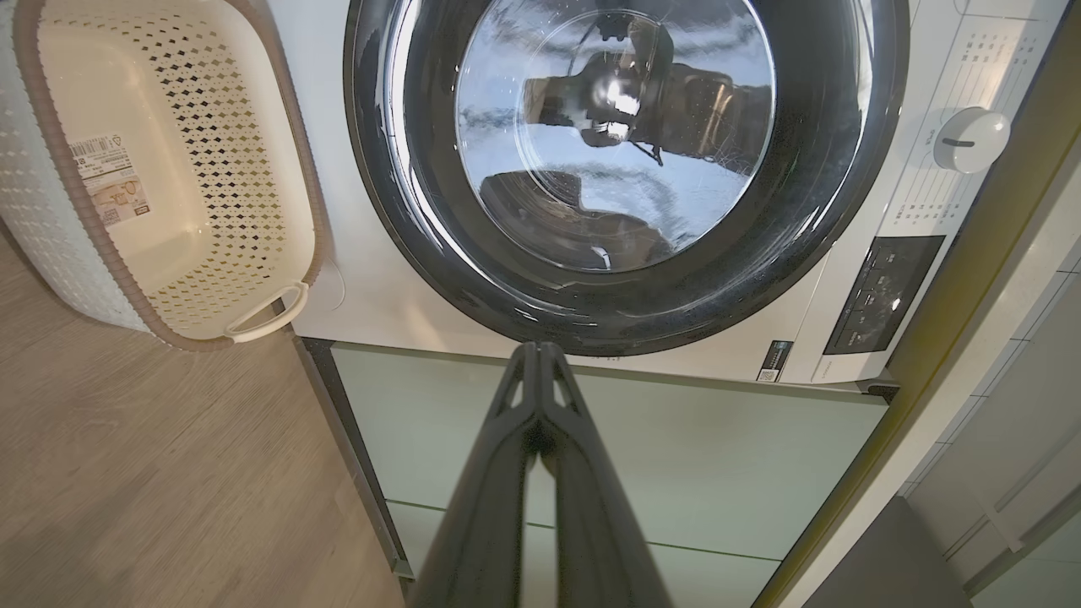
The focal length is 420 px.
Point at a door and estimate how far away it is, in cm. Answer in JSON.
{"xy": [625, 324], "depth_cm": 45.9}
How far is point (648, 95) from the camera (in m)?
0.392
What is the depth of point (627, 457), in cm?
62.7
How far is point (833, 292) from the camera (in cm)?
43.4
